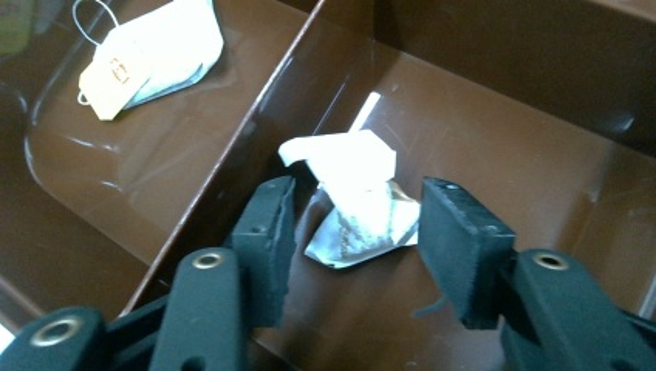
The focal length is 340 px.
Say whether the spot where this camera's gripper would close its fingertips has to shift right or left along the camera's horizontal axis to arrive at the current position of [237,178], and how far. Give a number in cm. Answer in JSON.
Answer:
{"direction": "left", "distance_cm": 3.4}

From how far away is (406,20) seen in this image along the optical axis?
11.5 cm

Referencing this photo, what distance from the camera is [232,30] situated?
0.473 feet

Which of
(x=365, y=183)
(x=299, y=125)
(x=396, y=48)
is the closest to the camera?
(x=365, y=183)

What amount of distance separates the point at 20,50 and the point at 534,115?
0.203 metres

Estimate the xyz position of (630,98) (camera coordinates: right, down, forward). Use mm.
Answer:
(86, -25, 94)

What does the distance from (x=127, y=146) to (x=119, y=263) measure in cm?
5.1

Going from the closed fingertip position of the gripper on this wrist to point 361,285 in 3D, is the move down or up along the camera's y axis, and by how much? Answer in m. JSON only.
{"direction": "down", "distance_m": 0.027}

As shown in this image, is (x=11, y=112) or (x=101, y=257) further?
(x=11, y=112)

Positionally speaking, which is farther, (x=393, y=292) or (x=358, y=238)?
(x=393, y=292)

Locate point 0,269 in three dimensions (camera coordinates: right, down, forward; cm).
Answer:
(-7.8, 2.0, 8.0)

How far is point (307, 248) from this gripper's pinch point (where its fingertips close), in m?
0.022

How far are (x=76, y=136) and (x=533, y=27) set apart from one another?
174 millimetres

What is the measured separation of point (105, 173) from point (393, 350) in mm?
132

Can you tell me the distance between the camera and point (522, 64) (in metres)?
0.105

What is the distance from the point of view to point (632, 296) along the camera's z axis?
10.4cm

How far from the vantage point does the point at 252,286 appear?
0.064 meters

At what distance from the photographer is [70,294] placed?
0.278 feet

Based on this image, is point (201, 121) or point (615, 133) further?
point (201, 121)

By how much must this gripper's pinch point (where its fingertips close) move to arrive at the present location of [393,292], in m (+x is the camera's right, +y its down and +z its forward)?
(0.013, 0.029, 0.001)

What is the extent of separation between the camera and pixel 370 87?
130mm

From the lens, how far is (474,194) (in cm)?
11.7

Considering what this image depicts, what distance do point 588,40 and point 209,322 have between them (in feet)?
0.354

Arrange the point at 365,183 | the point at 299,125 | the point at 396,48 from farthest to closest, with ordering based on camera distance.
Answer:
the point at 396,48 → the point at 299,125 → the point at 365,183

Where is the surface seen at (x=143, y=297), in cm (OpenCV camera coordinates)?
(-4.3, 2.6, 7.7)

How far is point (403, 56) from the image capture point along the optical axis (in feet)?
0.429

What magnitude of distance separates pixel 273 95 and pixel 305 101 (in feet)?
0.064
